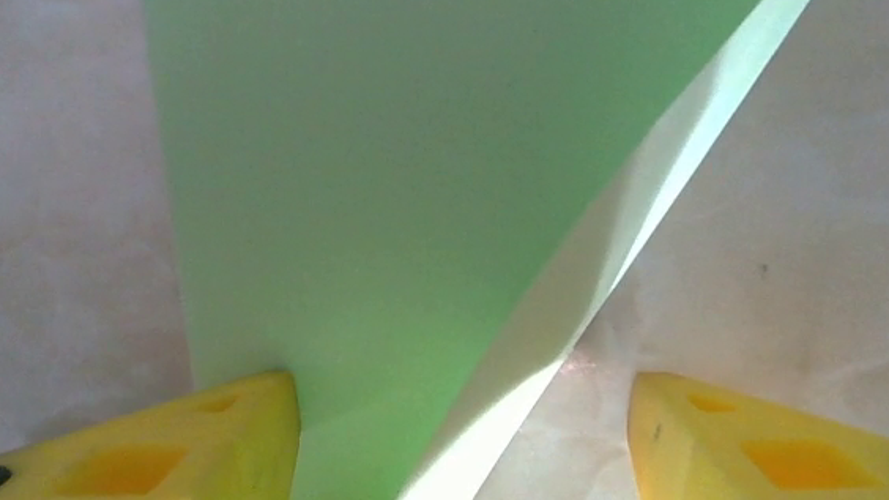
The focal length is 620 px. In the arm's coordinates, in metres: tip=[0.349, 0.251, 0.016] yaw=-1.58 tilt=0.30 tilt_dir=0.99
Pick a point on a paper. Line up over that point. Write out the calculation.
Paper: pixel (383, 133)
Spot straight below the gripper: (473, 381)
Offset right in the picture: about -0.013 m
Offset up in the picture: about 0.040 m
Picture right, in the arm's axes = (cos(yaw), sin(yaw)) = (cos(-1.58), sin(-1.58)) = (-0.009, -1.000)
Picture up, in the arm's axes = (-sin(yaw), cos(yaw)) = (1.000, -0.009)
Move = offset right * picture right + offset up * picture up = -0.013 * (-0.009, -1.000) + 0.040 * (1.000, -0.009) = (0.040, 0.013) m
Goal = tip + move = (0.349, 0.251) + (0.040, 0.013) = (0.389, 0.264) m
Length of the move = sqrt(0.040^2 + 0.013^2) = 0.042 m
Lined up before the move (within 0.02 m)? 0.042 >= 0.02, so no
